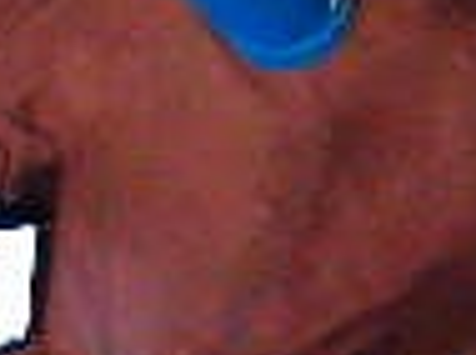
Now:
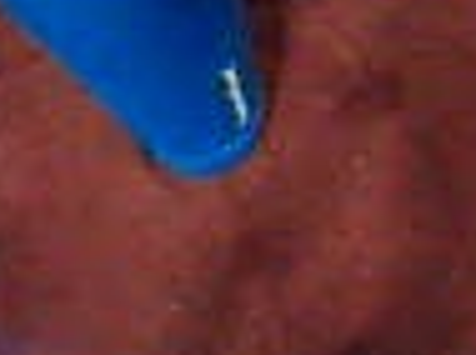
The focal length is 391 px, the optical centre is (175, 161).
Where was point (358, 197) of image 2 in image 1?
[458, 92]
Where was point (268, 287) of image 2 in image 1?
[360, 189]
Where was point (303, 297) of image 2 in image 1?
[398, 200]
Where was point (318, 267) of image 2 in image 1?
[415, 168]
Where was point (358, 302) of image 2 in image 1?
[456, 208]
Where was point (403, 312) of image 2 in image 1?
out of view
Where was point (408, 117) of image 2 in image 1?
out of view
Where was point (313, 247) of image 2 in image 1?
[409, 146]
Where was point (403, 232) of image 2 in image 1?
out of view
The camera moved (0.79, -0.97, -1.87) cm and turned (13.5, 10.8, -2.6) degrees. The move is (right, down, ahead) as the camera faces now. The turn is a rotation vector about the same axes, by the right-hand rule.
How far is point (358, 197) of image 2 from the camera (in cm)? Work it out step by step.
Same point in image 1: (458, 92)
Lens distortion: too large to triangulate
Depth by eye: about 28.3 cm
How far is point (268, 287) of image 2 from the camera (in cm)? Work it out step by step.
Same point in image 1: (360, 189)
Lens distortion: too large to triangulate
Depth by eye: about 29.1 cm
